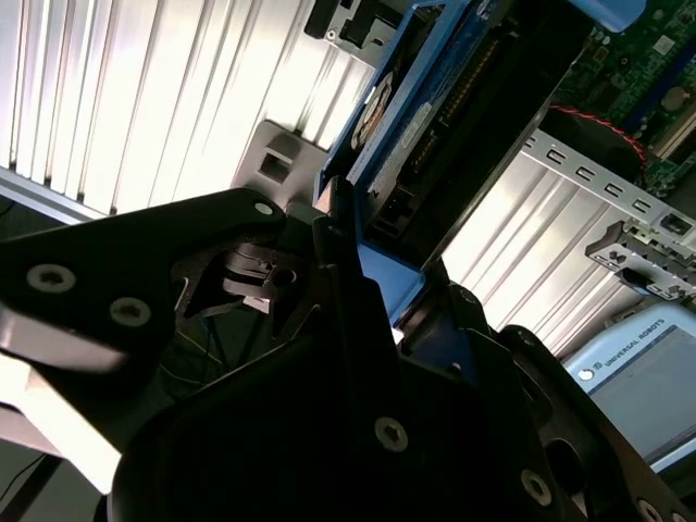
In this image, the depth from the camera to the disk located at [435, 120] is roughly 127mm.
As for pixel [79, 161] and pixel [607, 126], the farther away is pixel [79, 161].
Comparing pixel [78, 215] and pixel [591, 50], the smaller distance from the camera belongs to pixel [591, 50].
